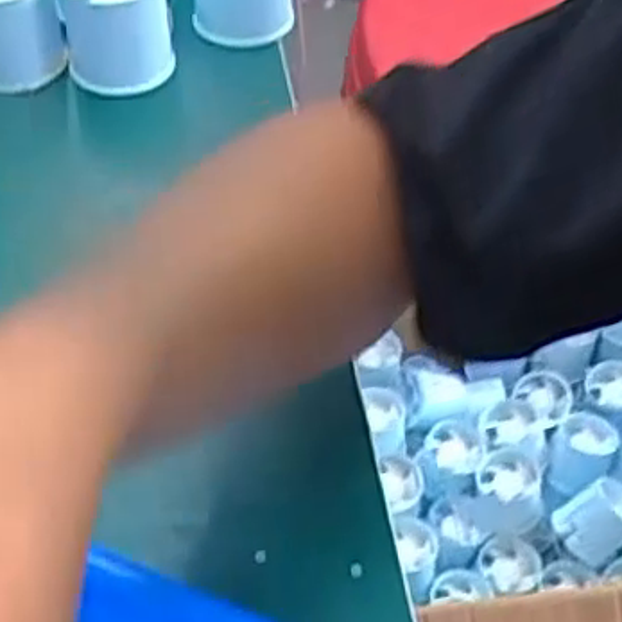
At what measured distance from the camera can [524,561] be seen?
875 millimetres

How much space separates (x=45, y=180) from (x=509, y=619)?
0.384m

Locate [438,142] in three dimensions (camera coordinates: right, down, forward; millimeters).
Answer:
(38, -50, 321)

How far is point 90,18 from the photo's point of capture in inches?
20.56

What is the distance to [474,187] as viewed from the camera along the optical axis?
1.018ft

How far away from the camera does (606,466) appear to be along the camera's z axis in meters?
0.897

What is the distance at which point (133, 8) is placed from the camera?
516 mm

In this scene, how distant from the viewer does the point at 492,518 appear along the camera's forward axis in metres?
0.870

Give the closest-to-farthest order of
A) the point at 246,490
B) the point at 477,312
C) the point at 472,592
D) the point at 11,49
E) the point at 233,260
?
the point at 233,260 < the point at 477,312 < the point at 246,490 < the point at 11,49 < the point at 472,592

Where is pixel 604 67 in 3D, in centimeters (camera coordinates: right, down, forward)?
(7.7, -6.4, 28.5)

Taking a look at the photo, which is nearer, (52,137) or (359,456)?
(359,456)

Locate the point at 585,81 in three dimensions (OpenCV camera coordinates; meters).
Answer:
(0.073, -0.061, 0.289)

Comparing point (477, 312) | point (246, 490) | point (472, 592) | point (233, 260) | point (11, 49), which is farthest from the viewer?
point (472, 592)

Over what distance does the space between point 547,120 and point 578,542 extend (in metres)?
0.640

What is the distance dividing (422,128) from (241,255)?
2.94 inches

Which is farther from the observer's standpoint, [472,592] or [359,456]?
[472,592]

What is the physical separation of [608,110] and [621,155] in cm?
1.3

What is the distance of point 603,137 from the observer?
287 mm

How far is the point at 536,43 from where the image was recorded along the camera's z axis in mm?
307

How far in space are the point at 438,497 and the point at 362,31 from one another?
44.0cm

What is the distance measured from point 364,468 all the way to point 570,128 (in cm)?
14.9

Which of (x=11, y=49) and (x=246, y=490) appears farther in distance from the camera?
(x=11, y=49)

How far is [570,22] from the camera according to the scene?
30.0cm
